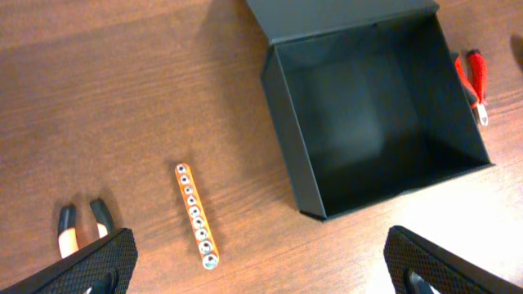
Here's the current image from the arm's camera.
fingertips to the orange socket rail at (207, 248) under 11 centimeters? No.
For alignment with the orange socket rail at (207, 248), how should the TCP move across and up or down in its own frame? 5.9 centimeters to the left, 15.3 centimeters down.
